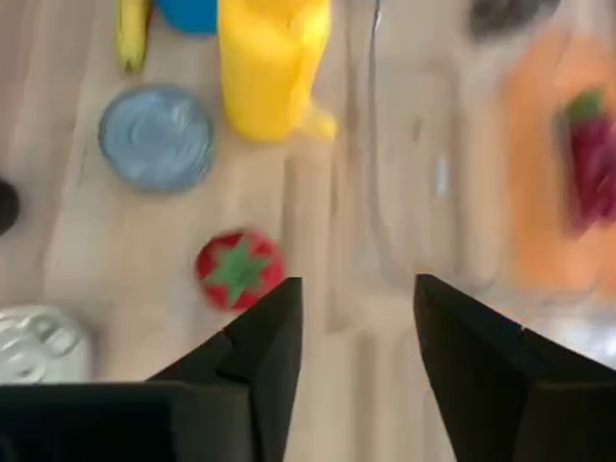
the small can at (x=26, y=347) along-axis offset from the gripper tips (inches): 5.1
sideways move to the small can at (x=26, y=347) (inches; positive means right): -8.2
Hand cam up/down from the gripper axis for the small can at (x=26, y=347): down
